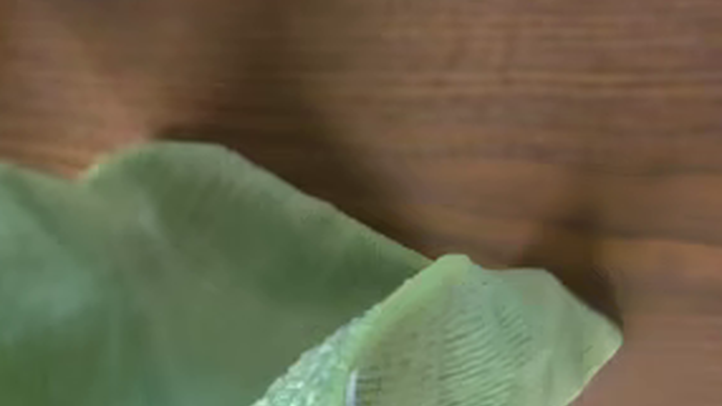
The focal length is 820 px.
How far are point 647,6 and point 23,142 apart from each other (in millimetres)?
295

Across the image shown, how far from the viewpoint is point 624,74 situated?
1.189ft

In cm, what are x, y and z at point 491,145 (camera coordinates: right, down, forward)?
(5.2, -2.3, 36.6)

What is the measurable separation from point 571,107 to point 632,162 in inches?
1.30

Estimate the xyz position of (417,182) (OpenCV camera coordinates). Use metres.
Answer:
(0.023, -0.008, 0.368)

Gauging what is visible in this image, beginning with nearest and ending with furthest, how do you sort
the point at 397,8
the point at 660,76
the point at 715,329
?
the point at 715,329, the point at 660,76, the point at 397,8

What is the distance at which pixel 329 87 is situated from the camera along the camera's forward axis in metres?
0.39

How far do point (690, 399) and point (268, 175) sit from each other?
19.3 centimetres

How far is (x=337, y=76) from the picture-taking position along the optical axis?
386mm

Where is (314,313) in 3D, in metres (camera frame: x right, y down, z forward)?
(-0.021, 0.048, 0.353)

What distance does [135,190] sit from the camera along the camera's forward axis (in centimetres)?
36.3

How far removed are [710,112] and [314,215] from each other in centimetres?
16.0

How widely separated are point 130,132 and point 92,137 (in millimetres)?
21

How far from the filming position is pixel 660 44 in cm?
36.3

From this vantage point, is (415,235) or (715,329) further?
(415,235)

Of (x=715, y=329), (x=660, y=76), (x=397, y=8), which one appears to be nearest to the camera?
(x=715, y=329)

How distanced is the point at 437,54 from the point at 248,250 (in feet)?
0.39

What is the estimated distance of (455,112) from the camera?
37.2 centimetres

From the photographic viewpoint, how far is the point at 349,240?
0.36 m

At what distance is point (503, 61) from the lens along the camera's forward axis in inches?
14.68

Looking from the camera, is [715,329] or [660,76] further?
[660,76]

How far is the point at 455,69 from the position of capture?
14.80 inches
